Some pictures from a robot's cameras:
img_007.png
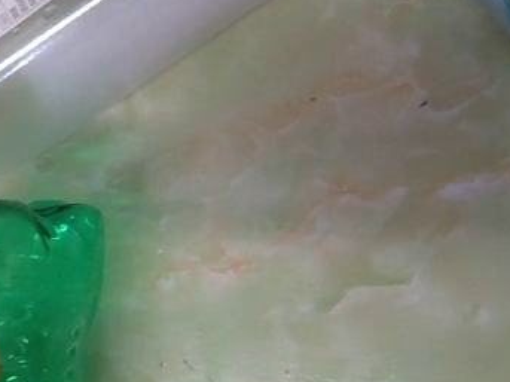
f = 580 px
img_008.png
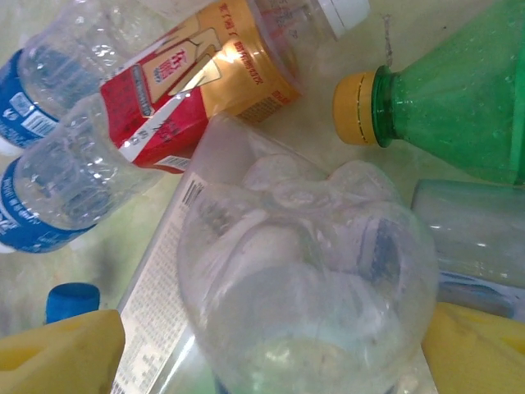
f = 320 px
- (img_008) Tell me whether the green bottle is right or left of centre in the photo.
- Right.
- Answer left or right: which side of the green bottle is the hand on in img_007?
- Right.
